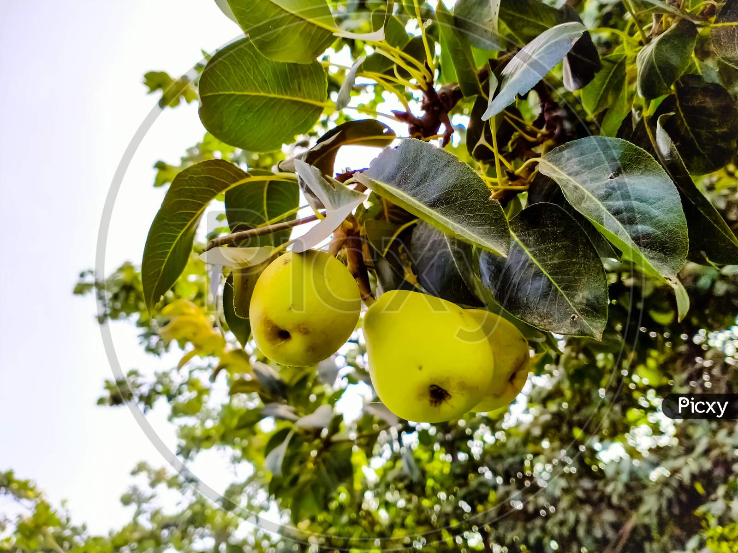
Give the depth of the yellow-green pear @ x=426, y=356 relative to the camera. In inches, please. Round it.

approx. 13 inches

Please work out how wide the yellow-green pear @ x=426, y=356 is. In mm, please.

approx. 62 millimetres

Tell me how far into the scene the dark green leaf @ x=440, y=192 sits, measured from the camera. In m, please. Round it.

approx. 0.30 metres

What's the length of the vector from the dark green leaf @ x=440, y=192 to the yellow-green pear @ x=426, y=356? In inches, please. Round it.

approx. 3 inches

